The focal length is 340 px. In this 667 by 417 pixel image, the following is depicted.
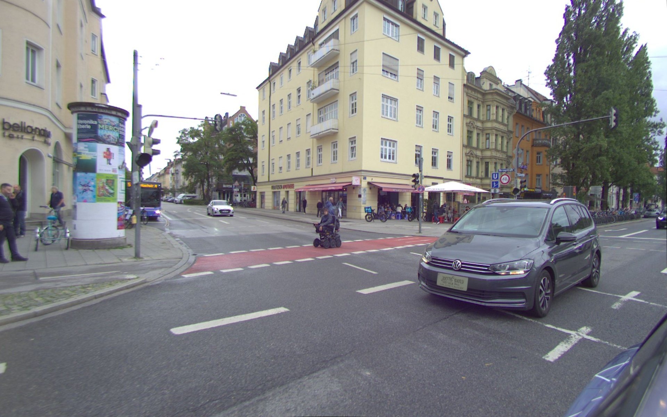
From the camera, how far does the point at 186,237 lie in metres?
13.9

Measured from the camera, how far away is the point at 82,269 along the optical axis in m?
7.25

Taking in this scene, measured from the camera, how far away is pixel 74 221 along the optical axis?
398 inches

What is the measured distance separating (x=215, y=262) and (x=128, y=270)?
190 centimetres

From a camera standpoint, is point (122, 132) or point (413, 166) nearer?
point (122, 132)

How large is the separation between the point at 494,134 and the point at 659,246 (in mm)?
30396

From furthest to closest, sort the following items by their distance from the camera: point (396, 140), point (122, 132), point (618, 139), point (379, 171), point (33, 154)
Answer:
point (618, 139) → point (396, 140) → point (379, 171) → point (33, 154) → point (122, 132)

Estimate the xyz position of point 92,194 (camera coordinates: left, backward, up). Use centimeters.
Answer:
(693, -1008, 30)

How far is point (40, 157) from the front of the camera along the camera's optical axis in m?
15.8

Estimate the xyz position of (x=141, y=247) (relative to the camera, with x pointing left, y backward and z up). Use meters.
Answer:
(5.74, -10.59, -1.26)

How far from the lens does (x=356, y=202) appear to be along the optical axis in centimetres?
2883

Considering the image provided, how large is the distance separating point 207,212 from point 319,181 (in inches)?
436

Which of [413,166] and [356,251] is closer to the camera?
[356,251]

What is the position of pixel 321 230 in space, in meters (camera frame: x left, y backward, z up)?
(0.26, -11.81, -0.87)

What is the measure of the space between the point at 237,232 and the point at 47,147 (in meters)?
9.59

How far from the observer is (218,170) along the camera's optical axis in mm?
75804

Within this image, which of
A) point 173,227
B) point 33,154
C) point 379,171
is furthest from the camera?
point 379,171

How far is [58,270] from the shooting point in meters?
7.00

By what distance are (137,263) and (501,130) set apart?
43.4 m

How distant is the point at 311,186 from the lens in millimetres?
34899

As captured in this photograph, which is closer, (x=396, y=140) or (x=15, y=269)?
(x=15, y=269)

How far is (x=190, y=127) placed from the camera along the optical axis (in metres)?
67.4

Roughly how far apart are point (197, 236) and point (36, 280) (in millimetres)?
8366
